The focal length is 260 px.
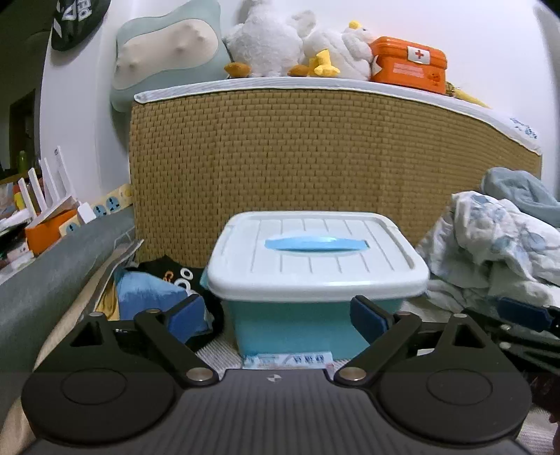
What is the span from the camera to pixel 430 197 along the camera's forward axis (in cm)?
50.9

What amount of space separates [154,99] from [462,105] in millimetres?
700

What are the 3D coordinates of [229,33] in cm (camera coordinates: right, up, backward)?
(-11.5, 49.3, -49.6)

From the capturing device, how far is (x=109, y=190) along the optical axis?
565 mm

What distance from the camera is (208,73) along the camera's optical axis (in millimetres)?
493

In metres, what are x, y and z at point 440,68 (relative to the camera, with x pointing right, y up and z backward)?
(0.402, 0.411, -0.453)

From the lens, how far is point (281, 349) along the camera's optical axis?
33.2cm

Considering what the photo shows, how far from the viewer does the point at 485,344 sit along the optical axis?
6.1cm

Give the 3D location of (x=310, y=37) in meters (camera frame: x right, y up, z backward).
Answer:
(0.079, 0.467, -0.488)

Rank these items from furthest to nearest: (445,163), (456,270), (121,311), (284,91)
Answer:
(445,163) > (284,91) > (456,270) > (121,311)

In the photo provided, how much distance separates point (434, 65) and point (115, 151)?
849 mm

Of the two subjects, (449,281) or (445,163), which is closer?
(449,281)

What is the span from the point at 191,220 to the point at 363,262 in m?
0.37

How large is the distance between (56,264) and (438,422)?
0.45 metres

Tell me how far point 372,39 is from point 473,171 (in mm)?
412

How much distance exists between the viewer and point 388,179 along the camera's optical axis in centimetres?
50.1

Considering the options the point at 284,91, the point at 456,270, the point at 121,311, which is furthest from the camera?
the point at 284,91

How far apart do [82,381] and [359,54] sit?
660 millimetres

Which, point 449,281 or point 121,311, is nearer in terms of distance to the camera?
point 121,311

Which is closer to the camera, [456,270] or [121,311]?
[121,311]

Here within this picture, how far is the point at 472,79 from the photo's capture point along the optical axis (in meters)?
0.56

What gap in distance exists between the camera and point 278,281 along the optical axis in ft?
0.87

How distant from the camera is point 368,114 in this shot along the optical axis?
0.47 m
